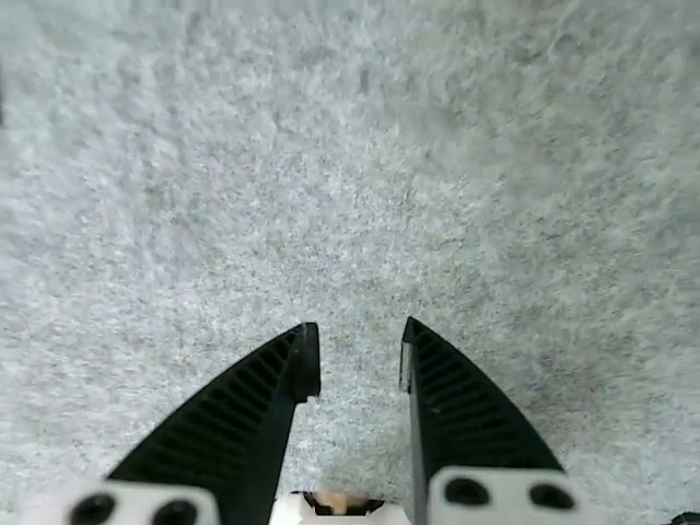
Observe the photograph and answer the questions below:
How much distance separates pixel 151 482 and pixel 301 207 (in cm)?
11.6

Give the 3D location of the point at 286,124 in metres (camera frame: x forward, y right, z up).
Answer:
(0.164, -0.017, 0.044)

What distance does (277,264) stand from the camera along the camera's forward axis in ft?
0.63

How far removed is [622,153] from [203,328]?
0.563 feet

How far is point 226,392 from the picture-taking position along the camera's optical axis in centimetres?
10.2

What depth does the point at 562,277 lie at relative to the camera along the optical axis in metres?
0.20

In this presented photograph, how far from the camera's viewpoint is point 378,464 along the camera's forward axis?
0.26 meters

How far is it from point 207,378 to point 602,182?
0.589 ft

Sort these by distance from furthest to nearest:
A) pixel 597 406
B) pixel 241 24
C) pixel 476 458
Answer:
pixel 597 406 → pixel 241 24 → pixel 476 458

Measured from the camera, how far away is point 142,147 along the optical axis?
168 millimetres

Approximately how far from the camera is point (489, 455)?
83 millimetres

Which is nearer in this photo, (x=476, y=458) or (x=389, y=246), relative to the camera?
(x=476, y=458)

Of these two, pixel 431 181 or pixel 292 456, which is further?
pixel 292 456

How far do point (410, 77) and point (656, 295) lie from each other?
0.14m

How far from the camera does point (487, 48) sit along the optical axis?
0.15 m

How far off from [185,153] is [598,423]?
0.737ft

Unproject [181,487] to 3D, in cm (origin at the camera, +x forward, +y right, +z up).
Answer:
(7.7, -2.4, -3.5)

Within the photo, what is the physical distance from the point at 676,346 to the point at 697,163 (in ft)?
0.29

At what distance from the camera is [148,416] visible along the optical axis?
0.24 metres

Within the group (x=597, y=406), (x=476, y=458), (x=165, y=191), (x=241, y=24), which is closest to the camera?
(x=476, y=458)

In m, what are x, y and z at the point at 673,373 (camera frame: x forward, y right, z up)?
(0.225, 0.151, -0.052)

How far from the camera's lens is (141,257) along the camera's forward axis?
0.19 m

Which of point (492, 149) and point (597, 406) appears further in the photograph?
point (597, 406)
